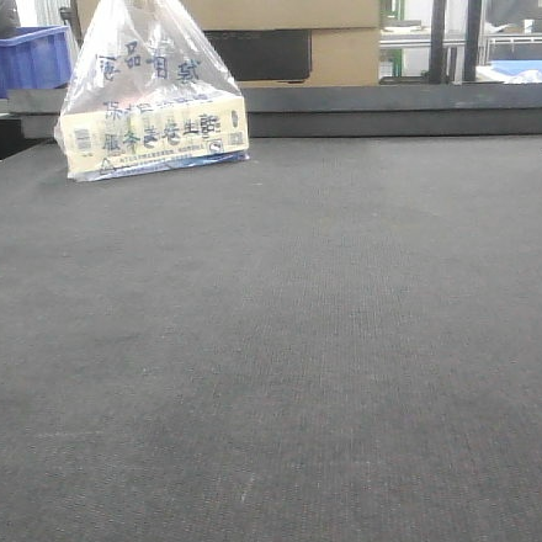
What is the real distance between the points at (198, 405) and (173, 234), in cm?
28.5
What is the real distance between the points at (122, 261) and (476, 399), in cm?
32.5
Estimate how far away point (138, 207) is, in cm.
66.1
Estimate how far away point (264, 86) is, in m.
0.99
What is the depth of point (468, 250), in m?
0.52
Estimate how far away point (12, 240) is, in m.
0.57
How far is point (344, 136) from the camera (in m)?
0.98
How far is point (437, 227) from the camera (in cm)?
58.7
